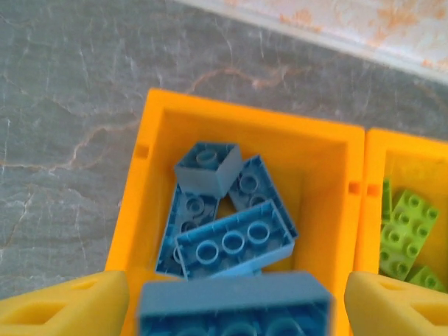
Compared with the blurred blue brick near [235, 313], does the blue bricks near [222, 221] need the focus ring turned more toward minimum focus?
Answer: no
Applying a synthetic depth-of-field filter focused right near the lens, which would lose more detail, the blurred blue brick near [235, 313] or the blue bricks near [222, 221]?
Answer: the blue bricks
